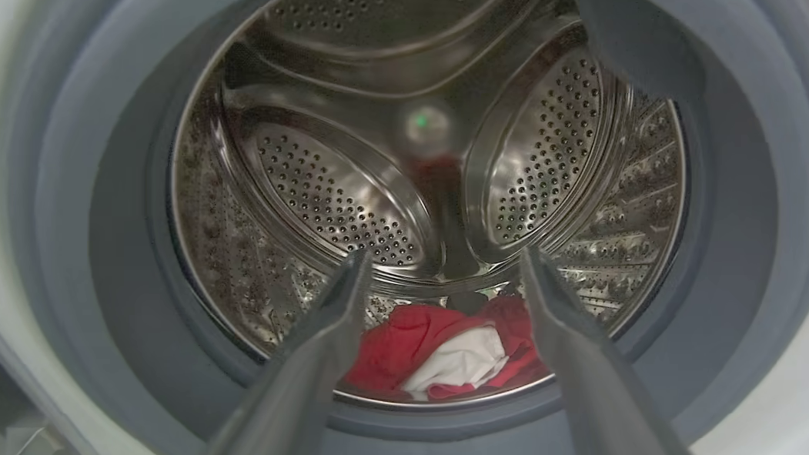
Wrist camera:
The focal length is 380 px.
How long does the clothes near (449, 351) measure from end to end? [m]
Maybe 0.098 meters.
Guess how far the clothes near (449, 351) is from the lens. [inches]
I'd say 13.8 inches.
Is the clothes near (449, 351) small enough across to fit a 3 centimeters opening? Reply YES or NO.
NO
